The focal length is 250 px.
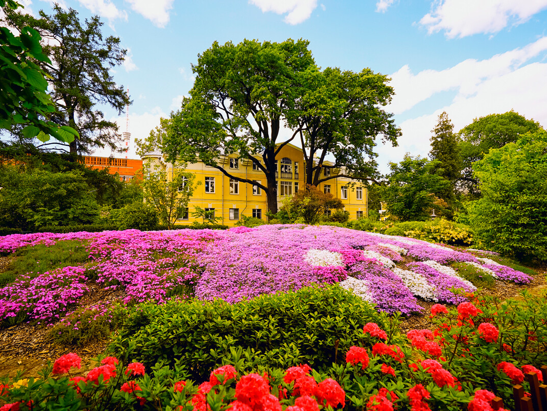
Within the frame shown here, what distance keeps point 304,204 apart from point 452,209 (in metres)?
21.0

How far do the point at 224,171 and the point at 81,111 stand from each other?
13.3 metres

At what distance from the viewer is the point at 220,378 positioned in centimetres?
165

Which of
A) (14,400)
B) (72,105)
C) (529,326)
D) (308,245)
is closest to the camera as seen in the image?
(14,400)

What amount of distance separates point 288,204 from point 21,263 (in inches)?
650

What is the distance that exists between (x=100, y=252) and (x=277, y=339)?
674 centimetres

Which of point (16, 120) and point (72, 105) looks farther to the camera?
point (72, 105)

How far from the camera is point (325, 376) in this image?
1.93 metres

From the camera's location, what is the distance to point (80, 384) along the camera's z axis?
5.03ft

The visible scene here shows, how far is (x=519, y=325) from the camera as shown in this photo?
2856 mm

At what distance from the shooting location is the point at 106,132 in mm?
23481

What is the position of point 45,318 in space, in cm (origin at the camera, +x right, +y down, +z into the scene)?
(-426, 210, 464)

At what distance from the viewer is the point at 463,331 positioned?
8.47 ft

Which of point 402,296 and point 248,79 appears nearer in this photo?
point 402,296

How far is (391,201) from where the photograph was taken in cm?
2158

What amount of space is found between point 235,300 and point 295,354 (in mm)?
2643

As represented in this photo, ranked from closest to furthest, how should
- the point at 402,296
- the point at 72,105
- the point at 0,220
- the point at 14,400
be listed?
1. the point at 14,400
2. the point at 402,296
3. the point at 0,220
4. the point at 72,105

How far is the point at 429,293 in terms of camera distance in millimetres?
5751

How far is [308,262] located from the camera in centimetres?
630

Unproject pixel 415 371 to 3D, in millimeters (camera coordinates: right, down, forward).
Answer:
(1222, 1432, 2145)

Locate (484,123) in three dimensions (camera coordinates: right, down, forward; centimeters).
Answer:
(3112, -1201, 3660)

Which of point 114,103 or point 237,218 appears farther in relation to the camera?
point 237,218

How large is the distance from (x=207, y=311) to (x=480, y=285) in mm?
7409
